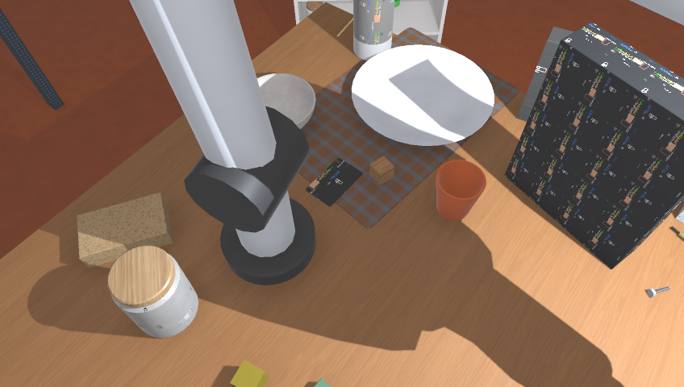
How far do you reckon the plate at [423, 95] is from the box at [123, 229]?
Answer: 561 millimetres
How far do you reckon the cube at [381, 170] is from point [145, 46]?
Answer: 1973 millimetres
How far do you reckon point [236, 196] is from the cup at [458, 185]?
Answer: 384 millimetres
